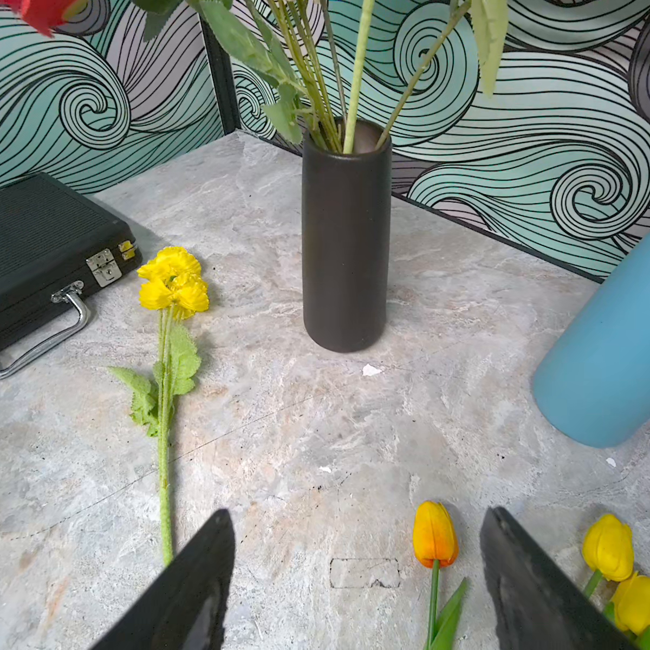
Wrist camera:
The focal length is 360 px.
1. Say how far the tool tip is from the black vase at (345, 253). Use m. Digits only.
0.264
